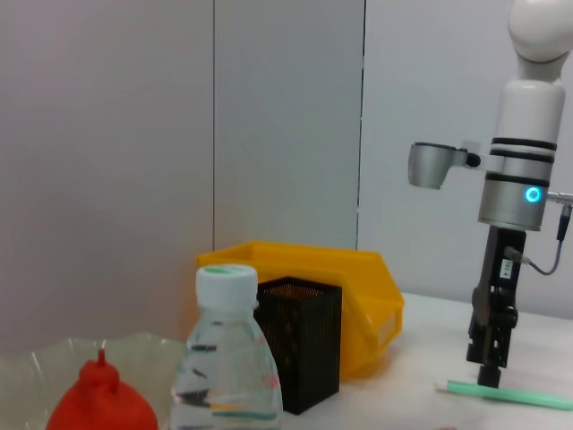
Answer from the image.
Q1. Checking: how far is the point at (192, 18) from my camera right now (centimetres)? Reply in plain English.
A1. Somewhere near 64.4 centimeters.

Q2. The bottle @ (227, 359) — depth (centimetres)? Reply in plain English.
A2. I'd estimate 27.1 centimeters.

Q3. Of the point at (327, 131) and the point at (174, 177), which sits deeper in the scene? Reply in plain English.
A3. The point at (327, 131) is farther.

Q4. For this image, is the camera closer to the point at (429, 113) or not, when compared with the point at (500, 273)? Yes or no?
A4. no

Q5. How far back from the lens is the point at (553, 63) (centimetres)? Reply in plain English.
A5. Depth: 47.8 centimeters.

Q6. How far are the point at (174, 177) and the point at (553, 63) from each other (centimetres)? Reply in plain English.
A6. Close to 40.6 centimeters.

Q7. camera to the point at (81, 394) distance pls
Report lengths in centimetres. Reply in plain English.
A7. Roughly 41.7 centimeters.

